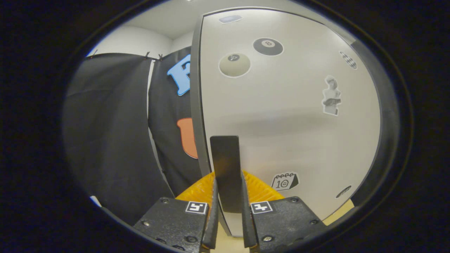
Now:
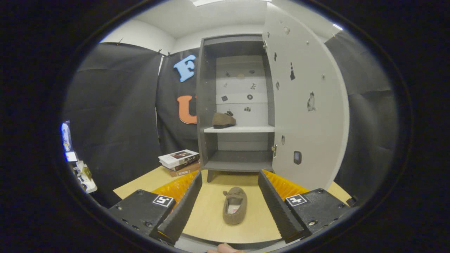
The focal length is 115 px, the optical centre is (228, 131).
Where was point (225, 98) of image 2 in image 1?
hidden
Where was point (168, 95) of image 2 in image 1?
[165, 115]
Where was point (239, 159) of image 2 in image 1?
hidden
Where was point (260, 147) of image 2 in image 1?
hidden
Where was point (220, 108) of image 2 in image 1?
hidden
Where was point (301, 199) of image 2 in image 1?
on the gripper
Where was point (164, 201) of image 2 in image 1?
on the gripper
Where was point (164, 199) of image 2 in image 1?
on the gripper
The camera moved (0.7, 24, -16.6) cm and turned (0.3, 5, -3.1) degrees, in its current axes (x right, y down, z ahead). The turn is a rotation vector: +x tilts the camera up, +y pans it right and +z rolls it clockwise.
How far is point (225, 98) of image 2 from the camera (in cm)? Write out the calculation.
Same point in image 1: hidden, so can't triangulate
Depth: about 74.5 cm
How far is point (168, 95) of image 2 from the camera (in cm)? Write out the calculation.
Same point in image 1: (165, 115)
Lens distortion: too large to triangulate
Depth: about 99.5 cm
